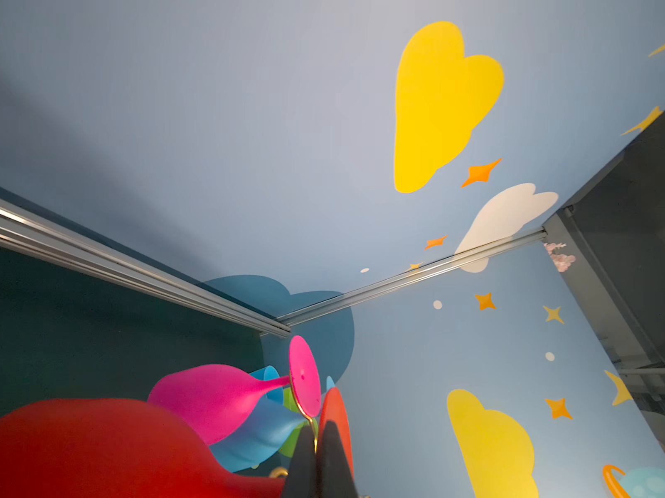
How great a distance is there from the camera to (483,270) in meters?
0.893

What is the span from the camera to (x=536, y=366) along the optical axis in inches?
30.68

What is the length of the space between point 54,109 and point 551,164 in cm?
71.6

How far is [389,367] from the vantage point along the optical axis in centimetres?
84.6

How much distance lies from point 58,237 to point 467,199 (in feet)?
2.136

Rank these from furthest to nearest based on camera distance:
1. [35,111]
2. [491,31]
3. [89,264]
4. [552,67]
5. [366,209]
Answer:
[366,209]
[552,67]
[89,264]
[491,31]
[35,111]

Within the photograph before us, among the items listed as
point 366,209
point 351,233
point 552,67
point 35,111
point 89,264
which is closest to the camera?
point 35,111

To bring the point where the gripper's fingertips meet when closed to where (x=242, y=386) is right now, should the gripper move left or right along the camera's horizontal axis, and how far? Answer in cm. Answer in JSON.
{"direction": "left", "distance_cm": 8.8}

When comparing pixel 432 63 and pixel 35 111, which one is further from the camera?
pixel 432 63

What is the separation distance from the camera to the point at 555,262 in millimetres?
952

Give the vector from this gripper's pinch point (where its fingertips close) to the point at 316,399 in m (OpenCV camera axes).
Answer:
(-0.011, 0.083, 0.182)

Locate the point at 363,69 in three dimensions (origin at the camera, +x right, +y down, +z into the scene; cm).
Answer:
(2.8, -16.0, 29.0)

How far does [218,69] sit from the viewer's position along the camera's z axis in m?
0.249

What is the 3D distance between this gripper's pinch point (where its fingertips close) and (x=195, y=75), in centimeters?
27.6

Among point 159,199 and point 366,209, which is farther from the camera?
point 366,209

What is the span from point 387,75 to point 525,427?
87.0cm

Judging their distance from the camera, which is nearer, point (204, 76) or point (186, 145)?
point (204, 76)

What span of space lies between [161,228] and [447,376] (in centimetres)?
80.6

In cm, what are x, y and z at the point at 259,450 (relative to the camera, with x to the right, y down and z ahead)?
(-8.6, 22.2, 30.7)

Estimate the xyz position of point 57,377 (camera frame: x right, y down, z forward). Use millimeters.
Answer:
(-329, 142, 303)

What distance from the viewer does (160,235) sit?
1.348 feet

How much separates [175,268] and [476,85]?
1.716 feet

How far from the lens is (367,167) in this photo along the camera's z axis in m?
0.417

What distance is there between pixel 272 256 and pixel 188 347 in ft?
0.797

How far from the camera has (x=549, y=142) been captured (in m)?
0.495

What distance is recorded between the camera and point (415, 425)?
2.558 feet

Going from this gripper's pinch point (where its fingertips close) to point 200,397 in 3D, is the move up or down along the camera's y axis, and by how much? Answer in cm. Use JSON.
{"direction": "down", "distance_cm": 7.8}
